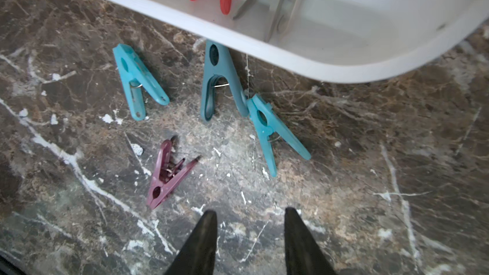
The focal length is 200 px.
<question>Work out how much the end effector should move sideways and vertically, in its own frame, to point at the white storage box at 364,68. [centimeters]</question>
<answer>4.0 cm to the right, 6.9 cm up</answer>
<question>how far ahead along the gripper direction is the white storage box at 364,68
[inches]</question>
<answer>0.2 in</answer>
